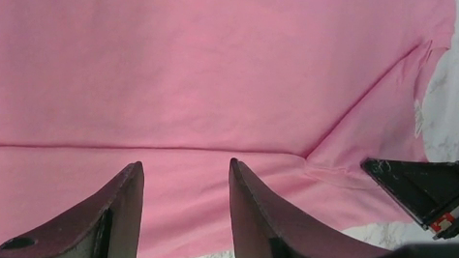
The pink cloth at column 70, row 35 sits 6.1 inches from the gripper's fingertips.
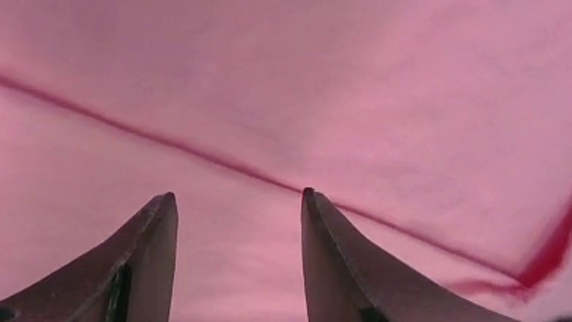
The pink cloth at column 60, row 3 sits 3.2 inches from the gripper's fingertips.
